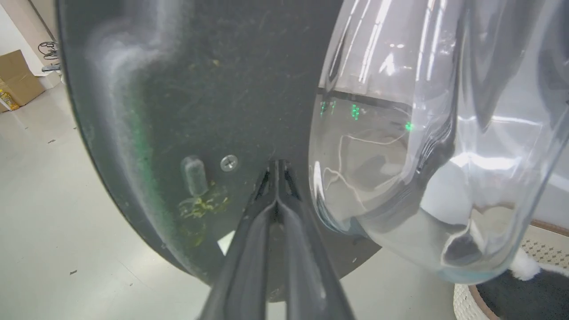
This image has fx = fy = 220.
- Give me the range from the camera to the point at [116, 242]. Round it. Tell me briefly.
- It's about 27 inches away.
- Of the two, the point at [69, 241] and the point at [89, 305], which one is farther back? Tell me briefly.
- It's the point at [69, 241].
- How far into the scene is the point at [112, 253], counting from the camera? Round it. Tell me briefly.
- Its depth is about 26 inches.
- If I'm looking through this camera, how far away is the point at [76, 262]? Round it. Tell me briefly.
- Roughly 26 inches from the viewpoint.
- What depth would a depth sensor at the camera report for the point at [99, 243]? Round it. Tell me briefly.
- It's about 28 inches away.
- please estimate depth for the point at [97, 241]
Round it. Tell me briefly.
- The camera is 28 inches from the point at [97, 241].
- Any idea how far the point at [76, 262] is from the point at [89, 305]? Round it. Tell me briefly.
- Roughly 7 inches in a straight line.
